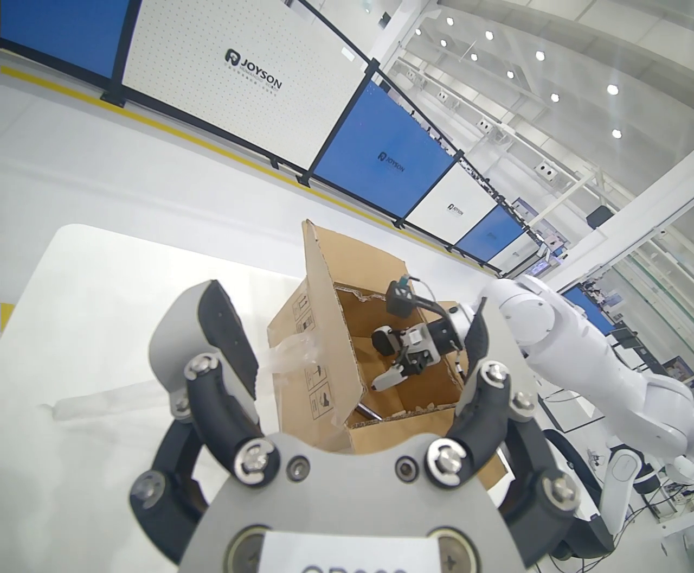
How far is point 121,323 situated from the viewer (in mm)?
358

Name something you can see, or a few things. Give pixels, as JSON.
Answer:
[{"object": "box", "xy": [325, 337]}]

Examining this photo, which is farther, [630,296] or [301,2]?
[630,296]

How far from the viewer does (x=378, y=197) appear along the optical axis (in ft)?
9.697

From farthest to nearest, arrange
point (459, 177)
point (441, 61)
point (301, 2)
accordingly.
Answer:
point (441, 61), point (459, 177), point (301, 2)

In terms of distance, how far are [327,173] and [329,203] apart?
0.284 meters

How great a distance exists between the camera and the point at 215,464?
0.321 m

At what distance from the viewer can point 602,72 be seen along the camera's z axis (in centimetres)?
500.3

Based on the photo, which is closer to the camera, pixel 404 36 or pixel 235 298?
pixel 235 298

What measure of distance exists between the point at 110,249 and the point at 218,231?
1.118 m

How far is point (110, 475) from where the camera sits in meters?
0.260

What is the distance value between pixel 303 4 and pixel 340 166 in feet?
3.903

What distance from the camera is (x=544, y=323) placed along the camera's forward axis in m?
0.349

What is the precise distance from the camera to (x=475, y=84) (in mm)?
6697

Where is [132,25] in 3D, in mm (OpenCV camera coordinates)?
(-1270, -1502, 1310)

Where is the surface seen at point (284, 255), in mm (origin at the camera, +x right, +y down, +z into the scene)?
(-434, -205, 1668)

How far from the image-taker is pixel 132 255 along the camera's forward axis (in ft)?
1.398

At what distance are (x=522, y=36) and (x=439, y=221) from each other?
638.5 cm
